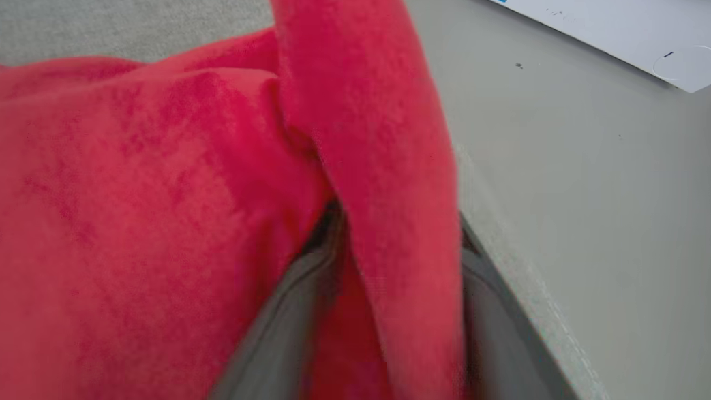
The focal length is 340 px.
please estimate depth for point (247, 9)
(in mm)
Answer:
Close to 139 millimetres.
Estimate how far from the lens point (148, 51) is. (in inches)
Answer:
Approximately 4.8 inches.
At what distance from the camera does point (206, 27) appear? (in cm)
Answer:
It's roughly 13.1 centimetres from the lens.
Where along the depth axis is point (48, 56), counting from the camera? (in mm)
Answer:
Close to 112 millimetres.
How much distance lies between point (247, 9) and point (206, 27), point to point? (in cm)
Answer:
It's about 2.0 centimetres.
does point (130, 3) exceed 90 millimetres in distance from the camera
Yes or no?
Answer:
Yes
